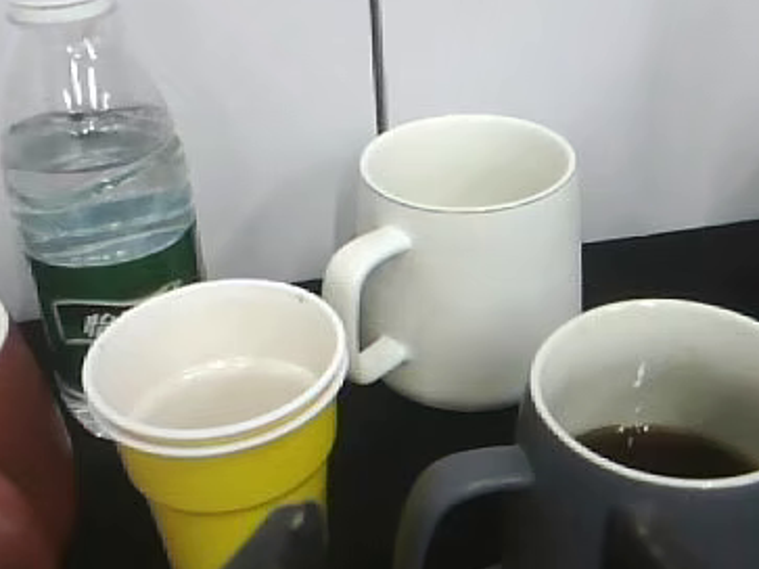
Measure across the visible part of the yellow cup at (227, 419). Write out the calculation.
True span: about 6.6 cm
Endpoints: (126, 470), (345, 362)
Span in the image = sqrt((345 - 126)^2 + (470 - 362)^2) = 244 px
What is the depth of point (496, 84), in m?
0.447
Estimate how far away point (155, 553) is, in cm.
33.8
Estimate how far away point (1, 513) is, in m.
0.266
